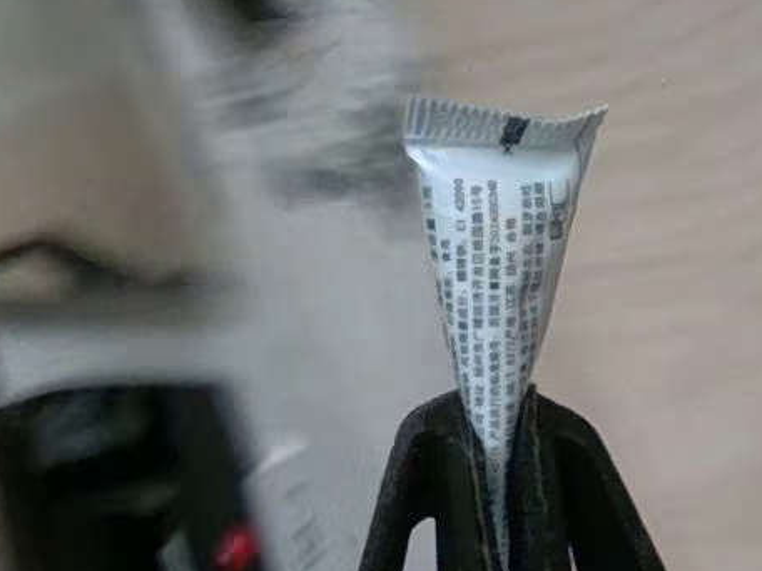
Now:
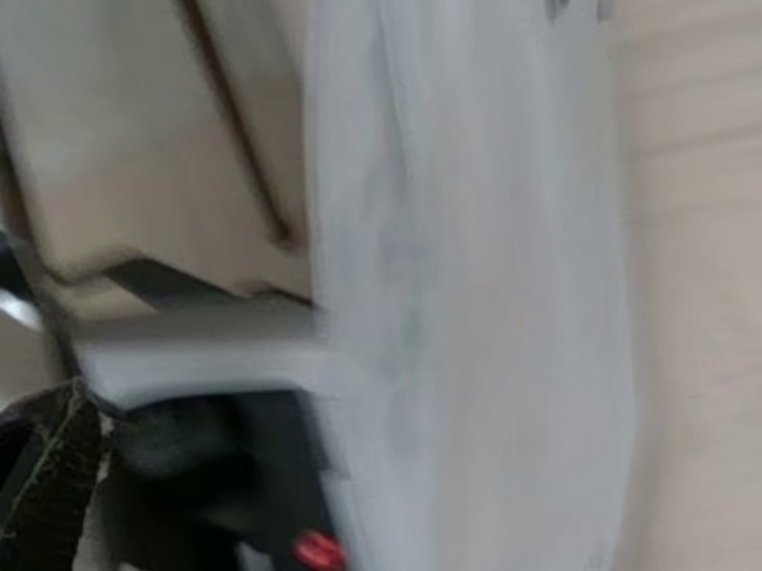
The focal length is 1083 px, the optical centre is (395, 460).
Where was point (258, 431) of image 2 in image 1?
[176, 418]
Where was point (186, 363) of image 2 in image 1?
[103, 348]
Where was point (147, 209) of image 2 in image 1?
[68, 171]
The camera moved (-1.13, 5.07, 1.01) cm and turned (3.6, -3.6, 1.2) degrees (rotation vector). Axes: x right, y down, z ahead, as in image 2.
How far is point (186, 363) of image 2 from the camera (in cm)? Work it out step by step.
Same point in image 1: (103, 348)
Lens distortion: small
Corrected for the turn = (103, 348) rotated by (-3.6, 3.6, -1.2) degrees = (174, 423)
Shift in y = 423 - 363 = 60 px
Pixels from centre = 423 - 460 = -37 px
Depth = (focal length × move down - pixels from centre × move ahead) / shift = (1083 × 5.07 - (-37) × 1.01) / 60 = (5490.81 - (-37.37)) / 60 = 5528.18 / 60 = 92.1 cm
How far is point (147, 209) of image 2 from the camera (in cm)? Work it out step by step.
Same point in image 1: (68, 171)
Lens distortion: small
Corrected for the turn = (68, 171) rotated by (-3.6, 3.6, -1.2) degrees = (140, 253)
Shift in y = 253 - 209 = 44 px
Pixels from centre = 253 - 460 = -207 px
Depth = (focal length × move down - pixels from centre × move ahead) / shift = (1083 × 5.07 - (-207) × 1.01) / 44 = (5490.81 - (-209.07)) / 44 = 5699.88 / 44 = 129.5 cm
